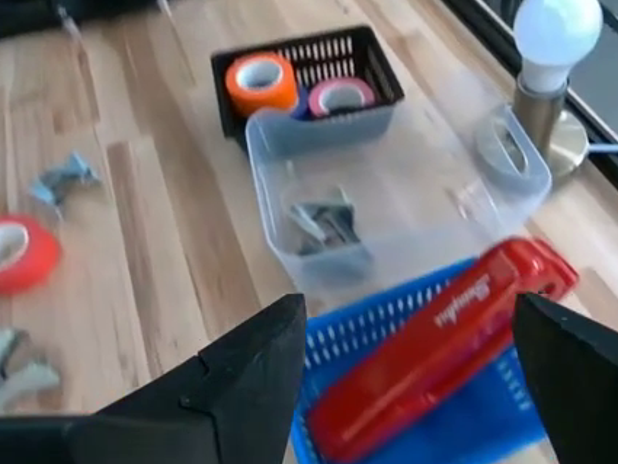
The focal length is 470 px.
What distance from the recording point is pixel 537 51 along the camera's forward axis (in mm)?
309

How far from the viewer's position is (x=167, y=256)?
405 millimetres

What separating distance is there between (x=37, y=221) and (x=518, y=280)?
374 millimetres

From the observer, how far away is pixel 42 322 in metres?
0.386

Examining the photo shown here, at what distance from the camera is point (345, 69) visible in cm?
48.3

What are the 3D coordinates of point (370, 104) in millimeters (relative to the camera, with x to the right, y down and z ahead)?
(53, -109, 400)

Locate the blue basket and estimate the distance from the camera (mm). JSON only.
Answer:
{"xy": [333, 348], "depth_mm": 316}

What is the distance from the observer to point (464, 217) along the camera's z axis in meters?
0.387

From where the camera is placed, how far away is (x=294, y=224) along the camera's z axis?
0.400 metres

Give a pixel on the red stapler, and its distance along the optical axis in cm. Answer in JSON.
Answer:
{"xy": [444, 342], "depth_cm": 23.0}

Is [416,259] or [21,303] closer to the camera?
[416,259]

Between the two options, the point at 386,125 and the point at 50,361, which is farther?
the point at 386,125

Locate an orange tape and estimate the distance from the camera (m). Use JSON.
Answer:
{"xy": [259, 80], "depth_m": 0.457}

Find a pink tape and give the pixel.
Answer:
[339, 99]

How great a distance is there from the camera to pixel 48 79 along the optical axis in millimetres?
546

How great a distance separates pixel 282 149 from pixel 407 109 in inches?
5.56

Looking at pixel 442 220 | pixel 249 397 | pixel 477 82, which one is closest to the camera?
pixel 249 397

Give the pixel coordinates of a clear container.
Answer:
[378, 186]

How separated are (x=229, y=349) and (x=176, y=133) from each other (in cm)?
43.3

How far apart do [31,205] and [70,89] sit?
0.498 ft

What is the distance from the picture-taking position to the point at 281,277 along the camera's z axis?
38.2cm

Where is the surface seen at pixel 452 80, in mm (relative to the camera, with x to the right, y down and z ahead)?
(151, -159, 478)
